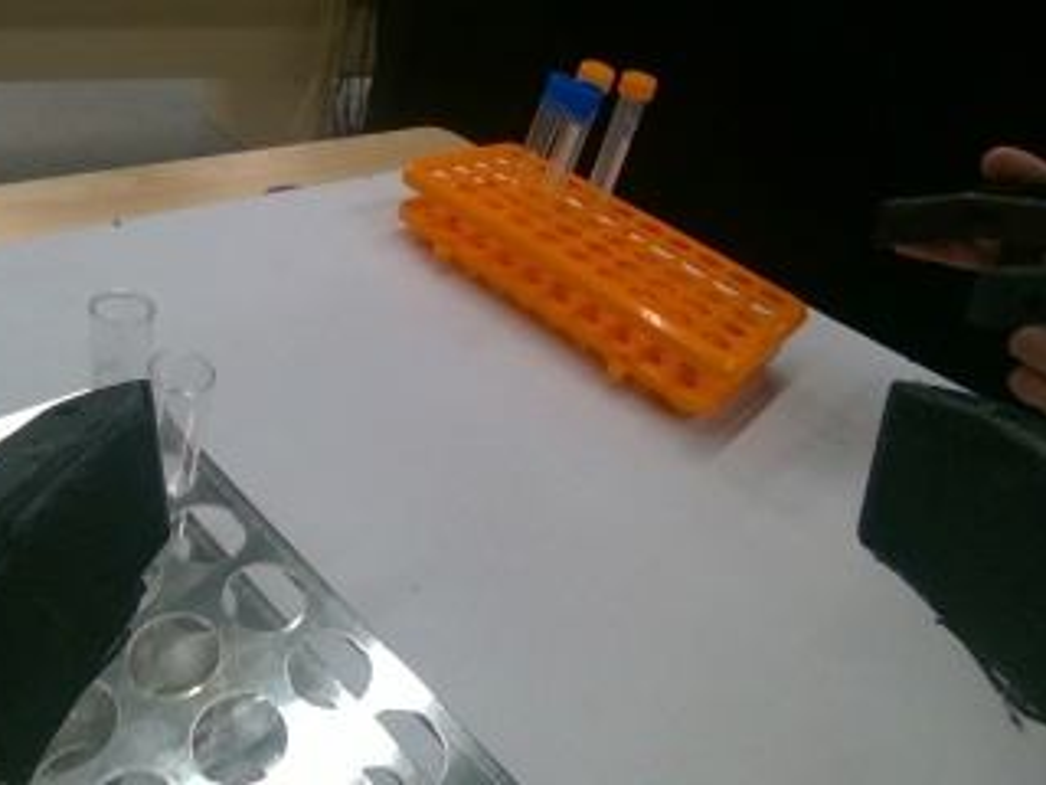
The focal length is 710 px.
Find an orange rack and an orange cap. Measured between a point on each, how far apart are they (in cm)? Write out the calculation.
Orange rack: at (648, 299), depth ≈ 39.3 cm
Orange cap: at (639, 83), depth ≈ 42.6 cm
Difference in the image plane ≈ 13.5 cm
Depth difference = 42.6 - 39.3 = 3.3 cm
Distance = √(difference in the image plane² + depth difference²) = √(13.5² + 3.3²) = 13.9 cm
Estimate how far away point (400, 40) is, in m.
1.42
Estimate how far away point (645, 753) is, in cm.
23.6
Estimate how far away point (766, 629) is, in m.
0.29
